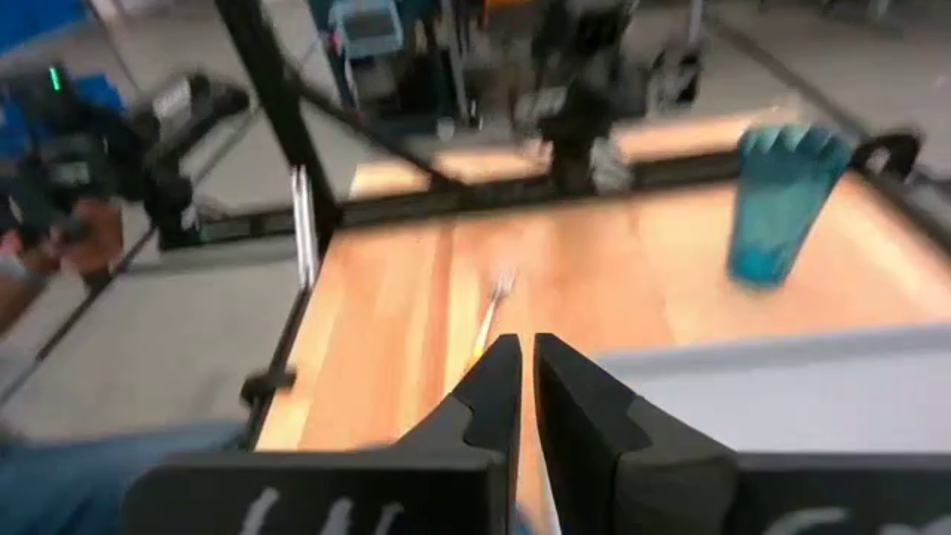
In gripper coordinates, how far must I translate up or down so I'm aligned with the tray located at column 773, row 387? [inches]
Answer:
down by 7.4
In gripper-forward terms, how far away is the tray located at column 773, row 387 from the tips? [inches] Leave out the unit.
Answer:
10.2
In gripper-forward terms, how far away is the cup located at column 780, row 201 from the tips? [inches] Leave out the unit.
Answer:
13.5
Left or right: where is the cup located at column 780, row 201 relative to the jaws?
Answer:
right
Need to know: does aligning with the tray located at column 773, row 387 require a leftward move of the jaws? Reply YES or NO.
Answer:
NO
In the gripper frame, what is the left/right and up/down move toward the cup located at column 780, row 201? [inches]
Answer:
right by 10.6 / down by 1.6
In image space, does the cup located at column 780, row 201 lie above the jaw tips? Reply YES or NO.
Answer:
YES
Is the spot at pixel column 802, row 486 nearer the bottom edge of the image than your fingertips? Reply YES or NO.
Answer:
YES
